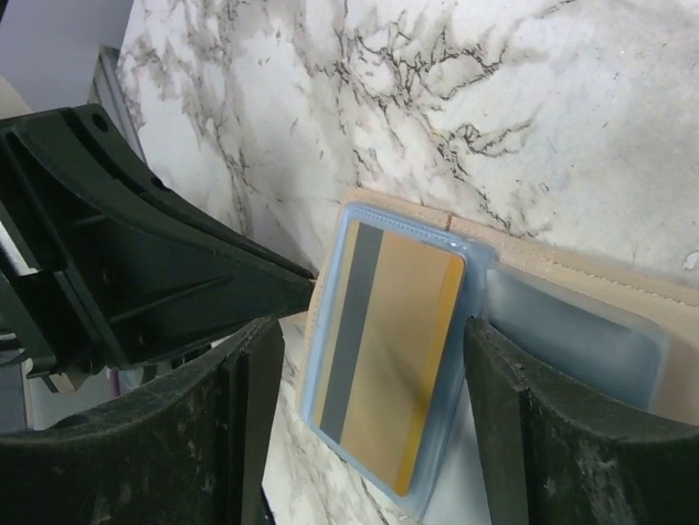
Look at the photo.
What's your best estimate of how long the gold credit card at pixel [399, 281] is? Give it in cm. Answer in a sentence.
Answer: At full length, the gold credit card at pixel [399, 281] measures close to 8.4 centimetres.
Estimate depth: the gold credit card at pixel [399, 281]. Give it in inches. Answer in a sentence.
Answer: The distance from the camera to the gold credit card at pixel [399, 281] is 6.5 inches.
